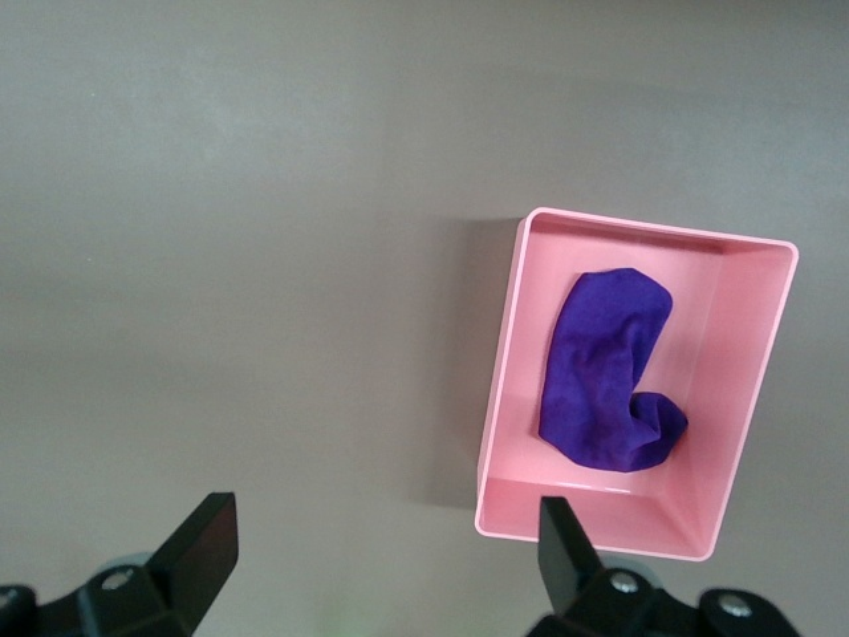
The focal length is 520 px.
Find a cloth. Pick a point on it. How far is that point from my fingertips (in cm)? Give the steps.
Where the fingertips would meet: pixel (394, 507), depth ≈ 16.4 cm
Cloth: pixel (605, 427), depth ≈ 55.6 cm
Ahead = object depth - fingertip depth = 55.6 - 16.4 = 39.2 cm
Right of the fingertips ≈ 20.4 cm
Down from the fingertips ≈ 5.7 cm
Straight-line distance = √(ahead² + right² + down²) = √(39.2² + 20.4² + 5.7²) = 44.6 cm
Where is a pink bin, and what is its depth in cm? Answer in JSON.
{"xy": [726, 282], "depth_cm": 53.5}
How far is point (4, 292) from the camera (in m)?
0.565
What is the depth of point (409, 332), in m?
0.567
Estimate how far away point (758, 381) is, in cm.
47.0
